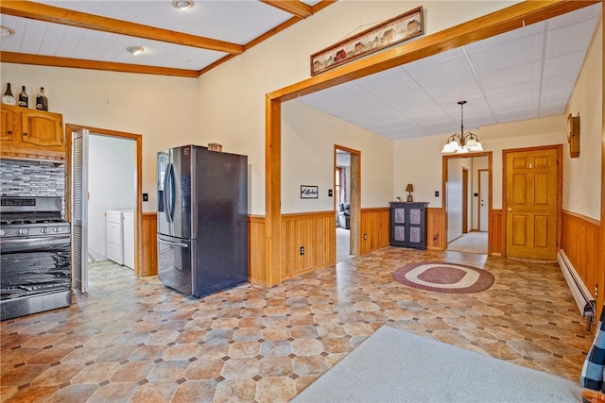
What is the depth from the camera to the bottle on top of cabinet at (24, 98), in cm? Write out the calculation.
Edges: (23, 85), (23, 107)
Physical span parallel to the image plane ~ 24.4 cm
Span in pixels = 107 - 85 = 22 px
Focal length ~ 290 px
Distance from the camera = focal length * physical span / span in pixels = 290 * 24.4 / 22 = 321.6 cm
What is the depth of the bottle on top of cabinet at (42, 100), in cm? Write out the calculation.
Edges: (41, 86), (41, 110)
Physical span parallel to the image plane ~ 27.1 cm
Span in pixels = 110 - 86 = 24 px
Distance from the camera = focal length * physical span / span in pixels = 290 * 27.1 / 24 = 327.5 cm
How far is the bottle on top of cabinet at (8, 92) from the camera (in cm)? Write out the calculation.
Edges: (10, 82), (8, 105)
Physical span parallel to the image plane ~ 23.9 cm
Span in pixels = sqrt((10 - 8)**2 + (105 - 82)**2) = 23 px
Distance from the camera = focal length * physical span / span in pixels = 290 * 23.9 / 23 = 301.3 cm
